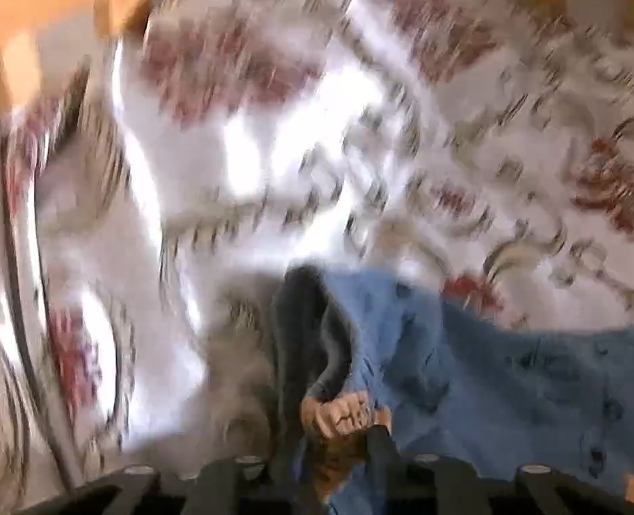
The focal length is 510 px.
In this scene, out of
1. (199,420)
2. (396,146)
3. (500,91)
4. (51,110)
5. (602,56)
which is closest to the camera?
(199,420)

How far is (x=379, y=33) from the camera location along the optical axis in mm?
451

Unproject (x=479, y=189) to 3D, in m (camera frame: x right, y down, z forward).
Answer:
(0.121, -0.053, 0.362)

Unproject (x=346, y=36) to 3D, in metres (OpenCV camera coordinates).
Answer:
(0.025, -0.202, 0.427)

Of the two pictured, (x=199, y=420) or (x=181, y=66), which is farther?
(x=181, y=66)

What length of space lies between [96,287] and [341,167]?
0.606 feet

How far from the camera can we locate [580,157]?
42.4cm

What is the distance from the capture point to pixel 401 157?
368mm

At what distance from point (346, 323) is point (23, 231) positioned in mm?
131

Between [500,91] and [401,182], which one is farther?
[500,91]

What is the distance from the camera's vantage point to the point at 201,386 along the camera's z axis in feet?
0.56

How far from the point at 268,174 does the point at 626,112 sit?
406mm

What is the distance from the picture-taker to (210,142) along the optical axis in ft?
0.86

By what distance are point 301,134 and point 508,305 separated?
0.527ft

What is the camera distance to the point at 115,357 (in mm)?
157

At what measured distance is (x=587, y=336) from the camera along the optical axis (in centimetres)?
23.5

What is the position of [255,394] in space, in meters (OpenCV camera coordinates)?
(-0.023, 0.050, 0.179)

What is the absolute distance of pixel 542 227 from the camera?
337 millimetres

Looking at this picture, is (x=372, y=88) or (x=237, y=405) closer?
(x=237, y=405)

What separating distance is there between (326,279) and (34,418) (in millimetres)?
115

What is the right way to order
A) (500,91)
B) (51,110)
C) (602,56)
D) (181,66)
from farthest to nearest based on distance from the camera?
(602,56), (500,91), (181,66), (51,110)

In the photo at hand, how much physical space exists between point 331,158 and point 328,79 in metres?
0.09

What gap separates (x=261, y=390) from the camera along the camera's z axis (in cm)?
18.1
